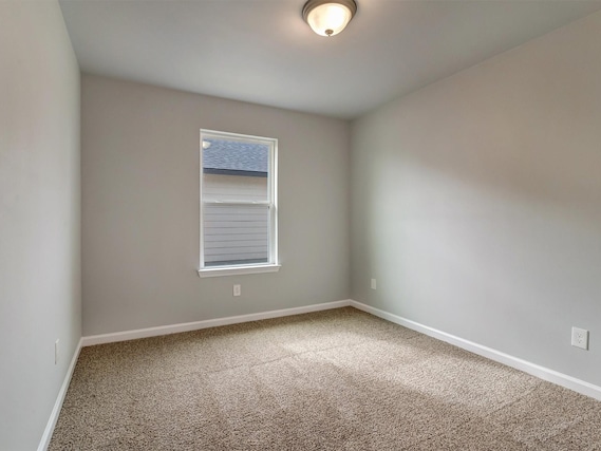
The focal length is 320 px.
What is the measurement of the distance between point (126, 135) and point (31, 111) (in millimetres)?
1604

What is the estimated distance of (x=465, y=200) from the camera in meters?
2.81

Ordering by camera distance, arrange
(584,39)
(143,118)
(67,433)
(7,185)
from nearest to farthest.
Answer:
(7,185) → (67,433) → (584,39) → (143,118)

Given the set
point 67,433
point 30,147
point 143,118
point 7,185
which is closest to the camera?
point 7,185

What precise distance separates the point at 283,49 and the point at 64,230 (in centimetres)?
201

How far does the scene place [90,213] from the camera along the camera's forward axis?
9.07ft

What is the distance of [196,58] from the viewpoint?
2.51 metres

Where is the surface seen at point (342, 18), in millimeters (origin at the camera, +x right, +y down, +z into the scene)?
(256, -1267, 1954)

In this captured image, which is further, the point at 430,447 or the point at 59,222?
the point at 59,222

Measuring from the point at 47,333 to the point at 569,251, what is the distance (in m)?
3.18

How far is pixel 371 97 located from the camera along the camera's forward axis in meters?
3.39

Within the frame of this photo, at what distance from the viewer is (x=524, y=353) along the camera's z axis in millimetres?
2423

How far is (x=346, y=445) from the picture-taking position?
1594mm

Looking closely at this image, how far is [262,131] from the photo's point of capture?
3.57 m

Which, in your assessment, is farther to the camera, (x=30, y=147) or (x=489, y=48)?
(x=489, y=48)

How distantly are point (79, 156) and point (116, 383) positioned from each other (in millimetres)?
1854

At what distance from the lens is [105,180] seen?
9.25 feet

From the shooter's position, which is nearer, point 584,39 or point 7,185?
point 7,185

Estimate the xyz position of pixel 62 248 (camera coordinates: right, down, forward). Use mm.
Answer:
(-1535, 149, 2011)

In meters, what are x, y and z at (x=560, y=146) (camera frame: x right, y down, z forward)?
(1.76, -0.54, 2.21)

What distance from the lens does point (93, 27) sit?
211cm

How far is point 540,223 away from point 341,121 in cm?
251

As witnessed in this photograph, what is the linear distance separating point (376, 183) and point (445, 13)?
1922mm
